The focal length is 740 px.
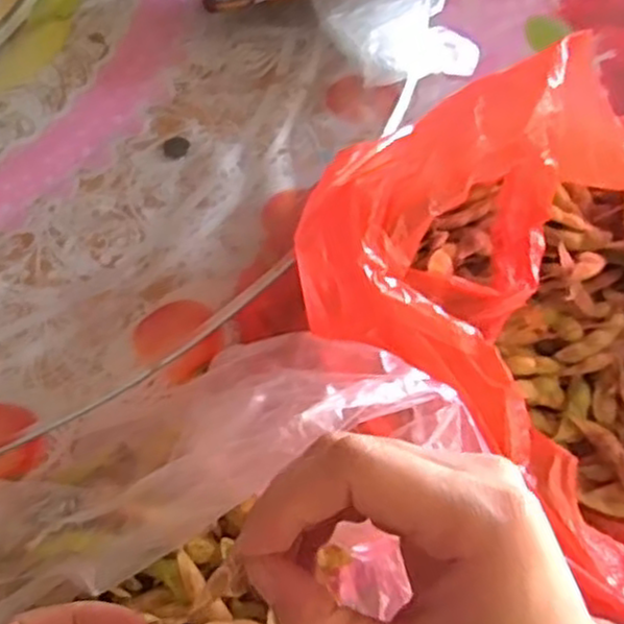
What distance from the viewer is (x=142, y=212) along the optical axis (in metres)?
0.414

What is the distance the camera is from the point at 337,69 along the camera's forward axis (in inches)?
19.37

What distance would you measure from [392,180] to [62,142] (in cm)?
22.0

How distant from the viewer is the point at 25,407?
33.9 centimetres

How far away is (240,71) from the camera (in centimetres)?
48.3

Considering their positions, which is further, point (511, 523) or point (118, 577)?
point (118, 577)

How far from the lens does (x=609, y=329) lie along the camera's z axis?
37.3 cm

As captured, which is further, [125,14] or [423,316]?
[125,14]

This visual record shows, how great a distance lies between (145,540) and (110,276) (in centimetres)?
17.5

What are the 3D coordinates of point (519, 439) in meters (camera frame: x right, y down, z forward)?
(0.077, 0.051, 0.317)

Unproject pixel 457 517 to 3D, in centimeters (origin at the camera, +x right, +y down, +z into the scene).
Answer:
(3.4, 5.2, 19.7)

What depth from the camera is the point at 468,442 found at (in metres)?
0.277

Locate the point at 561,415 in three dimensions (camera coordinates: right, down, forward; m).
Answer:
(0.106, 0.047, 0.363)

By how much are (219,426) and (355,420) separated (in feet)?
0.172

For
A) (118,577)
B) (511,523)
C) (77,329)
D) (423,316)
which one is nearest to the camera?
(511,523)

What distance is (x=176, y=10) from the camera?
0.503 meters

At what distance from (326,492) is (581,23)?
0.450 meters

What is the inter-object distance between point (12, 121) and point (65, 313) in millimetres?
143

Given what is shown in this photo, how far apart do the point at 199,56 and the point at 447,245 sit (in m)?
0.220

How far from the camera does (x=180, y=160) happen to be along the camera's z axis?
0.437 metres

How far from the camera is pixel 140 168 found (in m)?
0.430

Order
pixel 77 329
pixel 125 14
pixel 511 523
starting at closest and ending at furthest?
1. pixel 511 523
2. pixel 77 329
3. pixel 125 14
